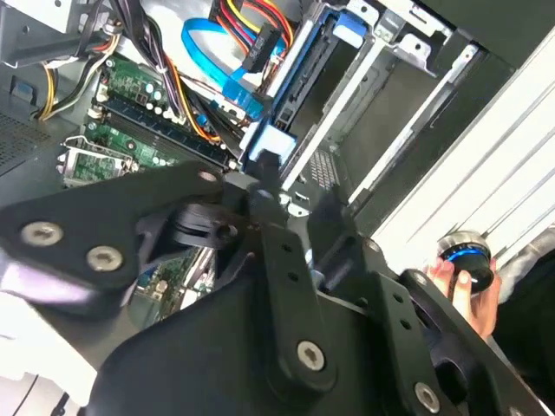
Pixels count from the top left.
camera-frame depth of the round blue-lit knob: 0.41 meters
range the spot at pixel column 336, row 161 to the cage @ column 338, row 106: 0.14 meters
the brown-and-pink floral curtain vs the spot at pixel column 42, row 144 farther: Not visible
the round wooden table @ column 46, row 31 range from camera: Not in view
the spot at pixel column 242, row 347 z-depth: 0.07 meters
